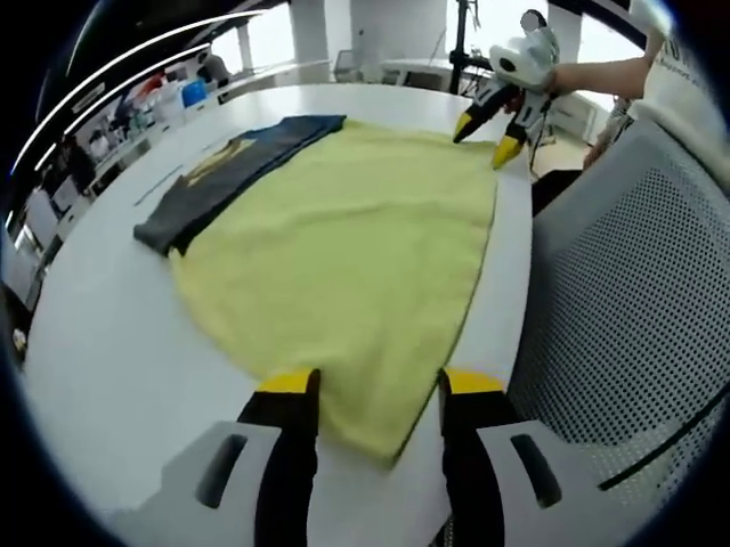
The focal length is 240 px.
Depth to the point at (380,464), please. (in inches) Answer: 3.8
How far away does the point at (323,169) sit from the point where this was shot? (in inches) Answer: 10.1
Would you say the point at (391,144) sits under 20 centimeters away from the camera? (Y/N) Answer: N
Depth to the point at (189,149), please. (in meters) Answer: 0.385
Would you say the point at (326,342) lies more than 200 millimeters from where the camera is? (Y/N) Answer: N
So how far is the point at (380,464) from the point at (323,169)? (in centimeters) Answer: 27.7
